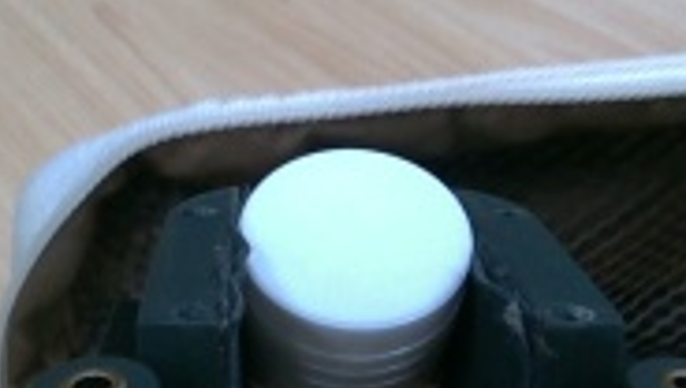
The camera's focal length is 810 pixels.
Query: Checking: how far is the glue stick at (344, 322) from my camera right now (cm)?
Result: 8.4 cm
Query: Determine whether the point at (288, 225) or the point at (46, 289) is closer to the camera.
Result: the point at (288, 225)
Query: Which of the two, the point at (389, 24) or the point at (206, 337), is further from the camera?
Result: the point at (389, 24)
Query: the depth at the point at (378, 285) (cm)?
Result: 8.7 cm
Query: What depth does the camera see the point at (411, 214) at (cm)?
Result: 9.3 cm
